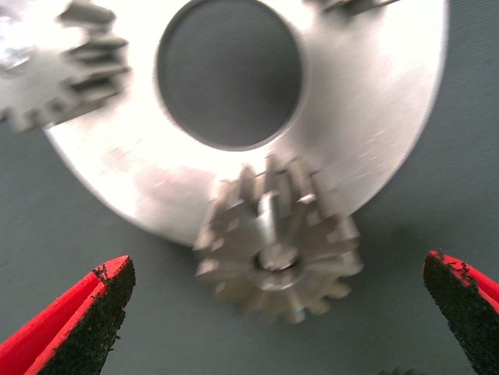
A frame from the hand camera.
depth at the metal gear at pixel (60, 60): 7 cm
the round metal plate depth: 10 cm
